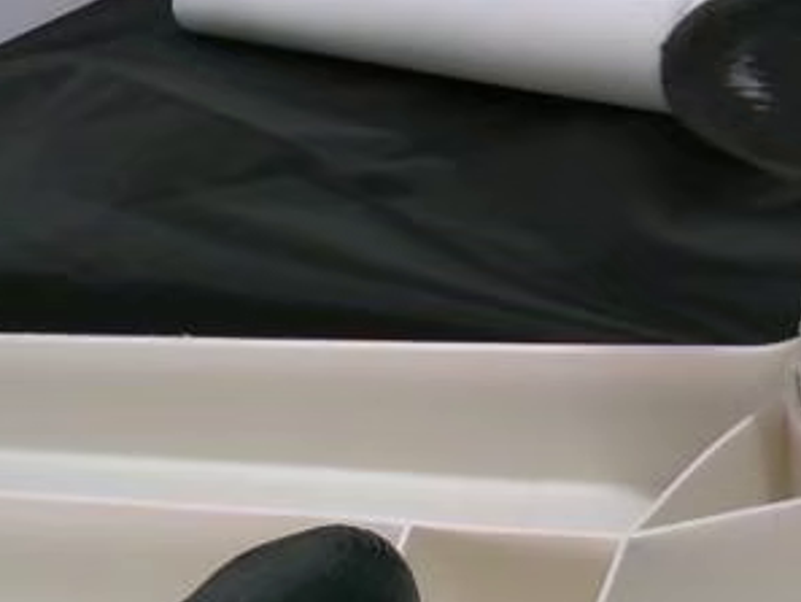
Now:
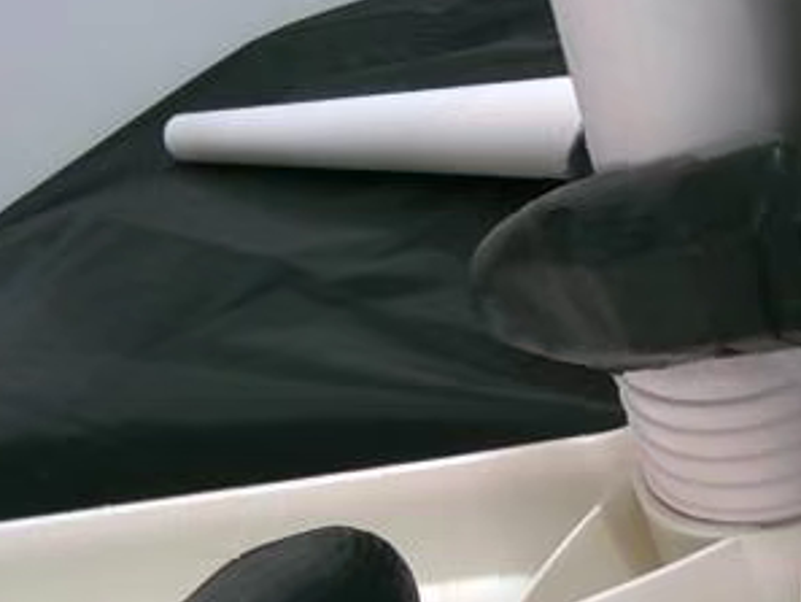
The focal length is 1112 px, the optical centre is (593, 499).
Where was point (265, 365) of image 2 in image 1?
[270, 239]
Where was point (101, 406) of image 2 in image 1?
[91, 254]
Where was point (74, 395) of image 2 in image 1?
[62, 240]
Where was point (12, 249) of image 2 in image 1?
out of view
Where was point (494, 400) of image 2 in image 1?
[511, 305]
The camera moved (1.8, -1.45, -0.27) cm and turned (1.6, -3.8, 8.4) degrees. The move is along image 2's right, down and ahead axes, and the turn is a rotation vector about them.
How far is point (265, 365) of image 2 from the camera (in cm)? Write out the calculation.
Same point in image 1: (270, 239)
Lens distortion: small
With the camera's turn undone = (270, 239) rotated by (-1.6, 3.8, -8.4) degrees = (319, 319)
Shift in x = 319 - 265 = 54 px
Pixels from centre = 319 - 593 = -274 px
Depth = (focal length * move right - pixels from centre * move ahead) / shift = (1112 * 1.8 - (-274) * (-0.27)) / 54 = (2001.6 - 73.98) / 54 = 1927.62 / 54 = 35.7 cm
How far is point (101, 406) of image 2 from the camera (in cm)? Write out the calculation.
Same point in image 1: (91, 254)
Lens distortion: small
With the camera's turn undone = (91, 254) rotated by (-1.6, 3.8, -8.4) degrees = (152, 361)
Shift in x = 152 - 101 = 51 px
Pixels from centre = 152 - 593 = -441 px
Depth = (focal length * move right - pixels from centre * move ahead) / shift = (1112 * 1.8 - (-441) * (-0.27)) / 51 = (2001.6 - 119.07) / 51 = 1882.53 / 51 = 36.9 cm
